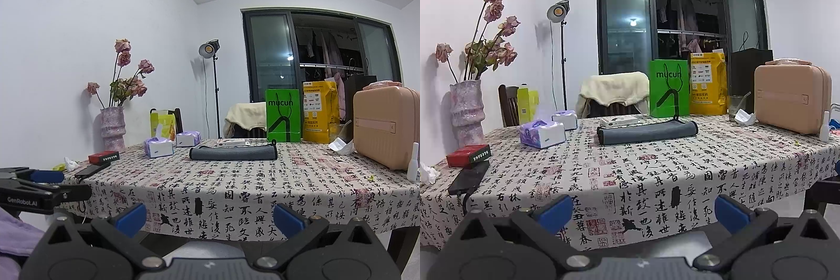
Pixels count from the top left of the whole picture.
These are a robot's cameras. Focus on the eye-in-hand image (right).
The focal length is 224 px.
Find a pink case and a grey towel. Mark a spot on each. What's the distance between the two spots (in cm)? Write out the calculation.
Pink case: at (793, 97), depth: about 61.0 cm
Grey towel: at (647, 132), depth: about 62.1 cm
Gap across the image: about 50.2 cm
Depth gap = 62.1 - 61.0 = 1.1 cm
Straight-line distance = sqrt(gap across the image^2 + depth gap^2) = sqrt(50.2^2 + 1.1^2) = 50.2 cm
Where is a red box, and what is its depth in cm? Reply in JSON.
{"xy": [469, 155], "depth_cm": 43.5}
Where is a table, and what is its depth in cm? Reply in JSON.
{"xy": [675, 175], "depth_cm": 39.2}
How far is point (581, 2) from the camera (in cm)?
198.9
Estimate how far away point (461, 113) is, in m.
0.537
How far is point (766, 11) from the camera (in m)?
2.424
